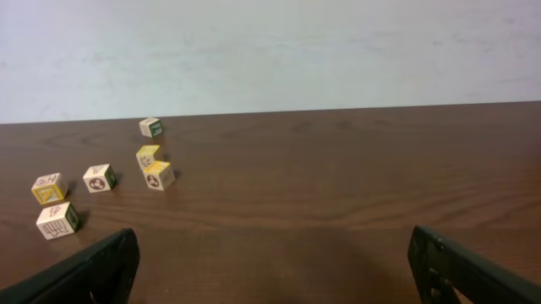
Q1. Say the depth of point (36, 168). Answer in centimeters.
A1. It's about 47.4 centimetres away.

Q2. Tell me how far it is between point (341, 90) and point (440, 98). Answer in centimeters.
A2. I'd say 21.5 centimetres.

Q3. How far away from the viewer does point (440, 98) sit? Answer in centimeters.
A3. Roughly 58.0 centimetres from the viewpoint.

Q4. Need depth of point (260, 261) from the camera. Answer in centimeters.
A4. About 28.7 centimetres.

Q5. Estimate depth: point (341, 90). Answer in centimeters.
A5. 57.7 centimetres.

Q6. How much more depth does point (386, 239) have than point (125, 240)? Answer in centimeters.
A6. Depth difference is 21.3 centimetres.

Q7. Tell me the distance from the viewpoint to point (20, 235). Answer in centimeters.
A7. Looks like 34.0 centimetres.

